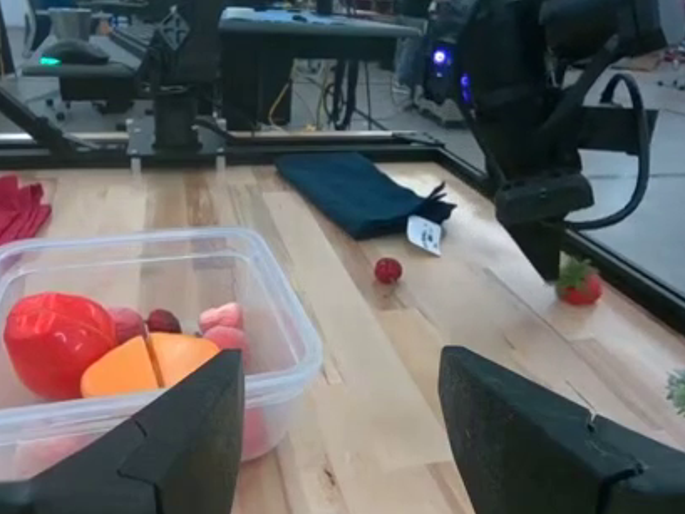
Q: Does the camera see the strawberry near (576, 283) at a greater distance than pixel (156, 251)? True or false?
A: true
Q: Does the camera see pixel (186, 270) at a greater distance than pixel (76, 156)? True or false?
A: false
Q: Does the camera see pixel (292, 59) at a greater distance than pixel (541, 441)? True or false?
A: true
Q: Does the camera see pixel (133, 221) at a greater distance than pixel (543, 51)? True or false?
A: true
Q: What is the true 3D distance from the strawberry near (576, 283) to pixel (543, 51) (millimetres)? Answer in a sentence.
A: Between the strawberry near (576, 283) and pixel (543, 51), the distance is 186 millimetres.
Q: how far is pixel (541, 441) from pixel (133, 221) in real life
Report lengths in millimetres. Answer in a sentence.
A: The Euclidean distance from pixel (133, 221) to pixel (541, 441) measures 519 millimetres.
